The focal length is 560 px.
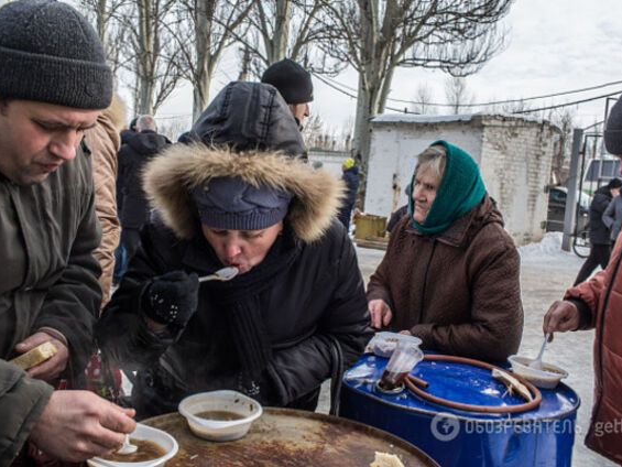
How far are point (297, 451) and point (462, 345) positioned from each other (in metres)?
1.07

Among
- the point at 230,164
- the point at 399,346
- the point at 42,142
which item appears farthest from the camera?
the point at 399,346

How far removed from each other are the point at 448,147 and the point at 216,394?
5.40 feet

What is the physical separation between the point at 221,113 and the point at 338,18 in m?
13.7

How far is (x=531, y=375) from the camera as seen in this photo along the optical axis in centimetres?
212

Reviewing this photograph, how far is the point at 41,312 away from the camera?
1.60 meters

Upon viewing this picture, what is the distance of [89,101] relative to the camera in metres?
1.40

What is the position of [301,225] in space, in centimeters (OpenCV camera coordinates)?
(-3, -3, 183)

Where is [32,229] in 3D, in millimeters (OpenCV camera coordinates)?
(-719, -10, 1450)

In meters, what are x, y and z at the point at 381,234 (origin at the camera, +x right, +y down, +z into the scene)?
(1.57, 0.01, 12.53)

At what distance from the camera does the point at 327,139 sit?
4694 centimetres

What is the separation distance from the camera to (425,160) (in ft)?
8.95

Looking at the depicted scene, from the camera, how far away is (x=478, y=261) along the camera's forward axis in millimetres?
2393

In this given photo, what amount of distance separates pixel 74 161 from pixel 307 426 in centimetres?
104

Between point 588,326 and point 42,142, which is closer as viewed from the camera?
point 42,142

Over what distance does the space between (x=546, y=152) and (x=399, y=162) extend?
373cm

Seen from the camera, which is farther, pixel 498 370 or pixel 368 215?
pixel 368 215

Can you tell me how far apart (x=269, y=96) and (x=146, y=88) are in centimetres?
1738

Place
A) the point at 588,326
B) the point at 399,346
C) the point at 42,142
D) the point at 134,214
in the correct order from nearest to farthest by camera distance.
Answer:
the point at 42,142
the point at 399,346
the point at 588,326
the point at 134,214

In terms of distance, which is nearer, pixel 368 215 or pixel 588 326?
pixel 588 326

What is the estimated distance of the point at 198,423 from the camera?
151cm

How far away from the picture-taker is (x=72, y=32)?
1360 mm

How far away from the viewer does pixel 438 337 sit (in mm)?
2409
